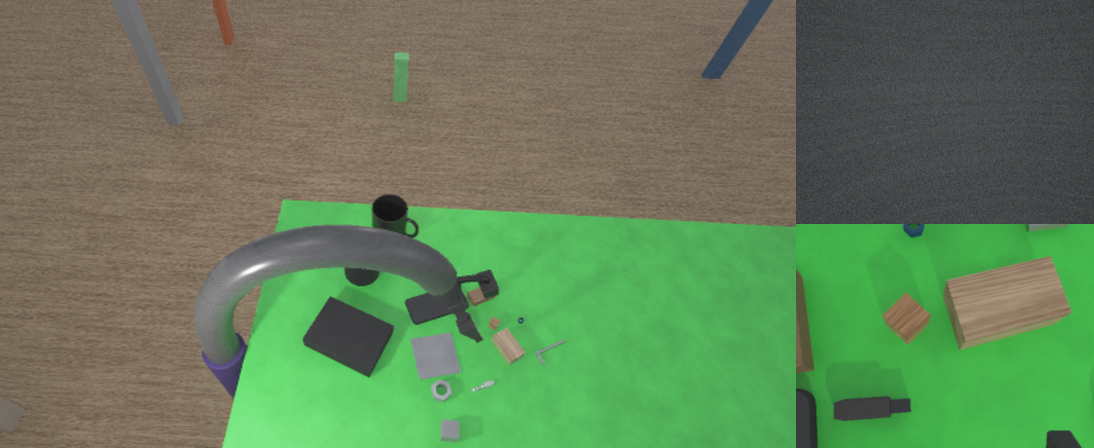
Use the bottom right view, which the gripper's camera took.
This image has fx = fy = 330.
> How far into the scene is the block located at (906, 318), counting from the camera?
It's roughly 19.5cm from the lens.
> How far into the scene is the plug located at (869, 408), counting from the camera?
It's roughly 18.9cm from the lens.
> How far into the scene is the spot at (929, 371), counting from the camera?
It's roughly 20.9cm from the lens.
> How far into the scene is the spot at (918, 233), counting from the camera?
It's roughly 22.6cm from the lens.
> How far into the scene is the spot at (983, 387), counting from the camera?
It's roughly 21.0cm from the lens.
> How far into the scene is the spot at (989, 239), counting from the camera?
It's roughly 23.4cm from the lens.
